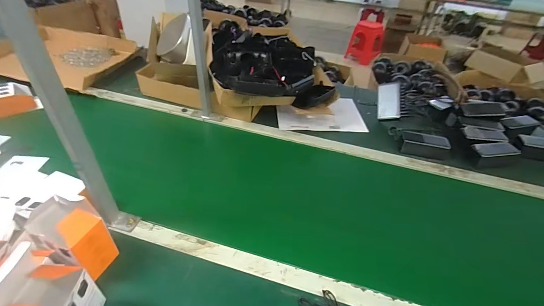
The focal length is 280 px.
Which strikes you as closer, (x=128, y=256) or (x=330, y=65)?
(x=128, y=256)

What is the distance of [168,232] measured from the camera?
581 millimetres

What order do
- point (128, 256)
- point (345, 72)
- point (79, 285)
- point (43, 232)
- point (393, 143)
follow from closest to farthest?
point (79, 285) < point (43, 232) < point (128, 256) < point (393, 143) < point (345, 72)

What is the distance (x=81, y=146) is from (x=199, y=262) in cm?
29.4

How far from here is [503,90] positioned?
1.832 metres

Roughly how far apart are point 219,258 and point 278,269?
0.118 metres

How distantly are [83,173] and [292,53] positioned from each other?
0.747m

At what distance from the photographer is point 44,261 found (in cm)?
42.6

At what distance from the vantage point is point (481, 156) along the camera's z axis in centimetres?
79.7

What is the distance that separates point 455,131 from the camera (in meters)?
0.921

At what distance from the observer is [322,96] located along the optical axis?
0.861 m

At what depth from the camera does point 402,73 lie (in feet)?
6.454

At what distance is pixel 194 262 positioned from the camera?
54.1 centimetres

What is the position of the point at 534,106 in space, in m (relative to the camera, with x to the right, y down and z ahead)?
(1.672, -0.300, 1.801)

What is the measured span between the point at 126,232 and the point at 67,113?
0.261 metres

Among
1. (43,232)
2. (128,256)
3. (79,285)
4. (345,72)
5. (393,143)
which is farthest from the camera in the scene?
(345,72)

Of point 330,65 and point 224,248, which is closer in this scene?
point 224,248

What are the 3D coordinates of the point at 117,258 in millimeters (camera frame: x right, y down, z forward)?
(-290, 197, 530)

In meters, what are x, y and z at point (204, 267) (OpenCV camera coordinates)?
(-0.127, 0.217, 0.535)

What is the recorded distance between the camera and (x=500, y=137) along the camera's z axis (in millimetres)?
871

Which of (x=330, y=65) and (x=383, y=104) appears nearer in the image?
(x=383, y=104)

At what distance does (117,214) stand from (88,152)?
15.8 centimetres

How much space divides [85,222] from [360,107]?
0.880 meters
